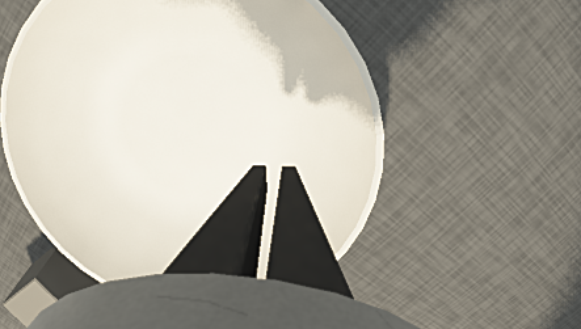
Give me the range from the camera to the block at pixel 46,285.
around 21.3 cm

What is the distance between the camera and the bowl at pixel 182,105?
around 20.4 cm

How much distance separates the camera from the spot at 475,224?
around 23.1 cm

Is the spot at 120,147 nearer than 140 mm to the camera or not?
nope

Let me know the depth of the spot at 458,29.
around 18.8 cm

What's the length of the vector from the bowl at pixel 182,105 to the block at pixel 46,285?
around 12.0 cm

